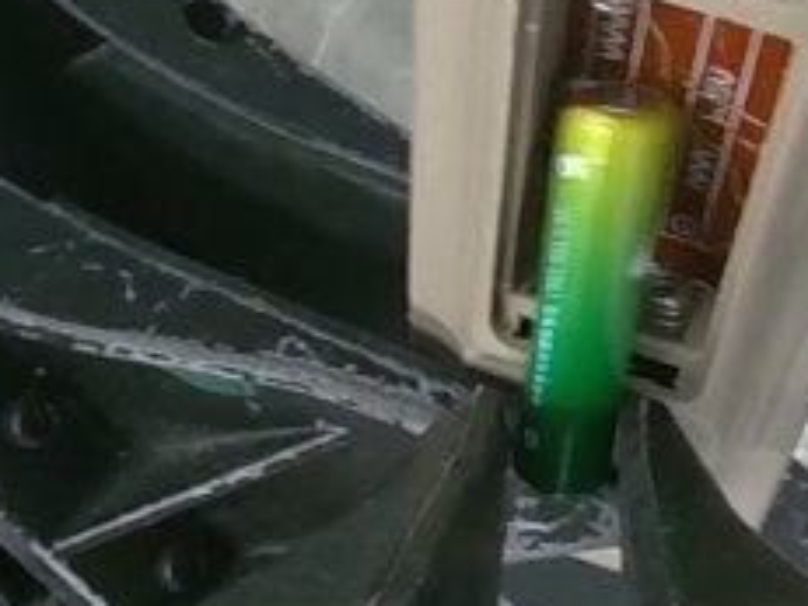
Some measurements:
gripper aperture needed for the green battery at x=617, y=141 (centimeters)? 1.1 cm
